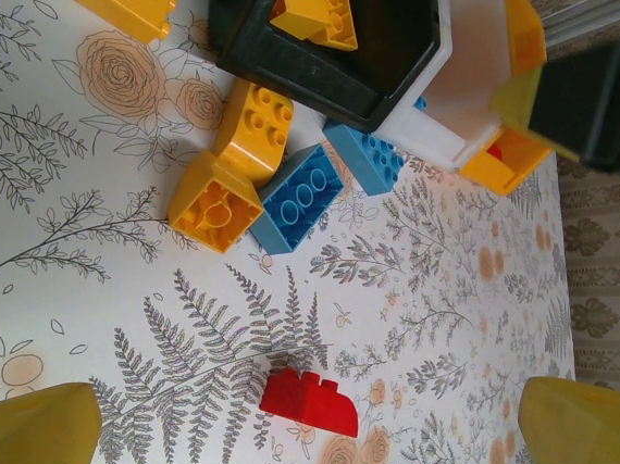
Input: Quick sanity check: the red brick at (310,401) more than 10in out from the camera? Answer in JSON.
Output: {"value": false}
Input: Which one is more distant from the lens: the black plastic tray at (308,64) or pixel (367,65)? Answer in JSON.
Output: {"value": "pixel (367,65)"}
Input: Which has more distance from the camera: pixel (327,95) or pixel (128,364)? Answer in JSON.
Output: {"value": "pixel (327,95)"}
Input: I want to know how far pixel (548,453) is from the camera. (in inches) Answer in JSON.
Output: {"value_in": 3.3}
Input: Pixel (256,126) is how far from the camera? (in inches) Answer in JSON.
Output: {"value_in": 8.7}
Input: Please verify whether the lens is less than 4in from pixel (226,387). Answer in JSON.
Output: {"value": false}
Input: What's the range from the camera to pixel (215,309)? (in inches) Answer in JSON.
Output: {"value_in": 8.3}
